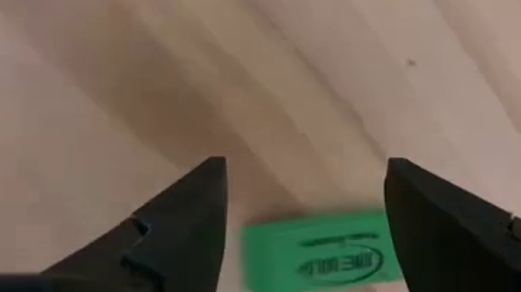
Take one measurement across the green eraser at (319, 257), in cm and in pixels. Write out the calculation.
Actual size ≈ 2.0 cm
Opposite edges: (314, 215), (324, 289)
Size in the image = sqrt((324 - 314)^2 + (289 - 215)^2) = 75 px
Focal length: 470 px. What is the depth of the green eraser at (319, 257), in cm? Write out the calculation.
Distance = focal length * actual size / size in the image = 470 * 2.0 / 75 = 12.5 cm
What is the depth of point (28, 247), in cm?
12.2
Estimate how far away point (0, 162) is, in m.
0.117
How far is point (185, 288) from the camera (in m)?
0.070
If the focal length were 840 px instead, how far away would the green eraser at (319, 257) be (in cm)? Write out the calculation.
Distance = focal length * actual size / size in the image = 840 * 2.0 / 75 = 22.4 cm
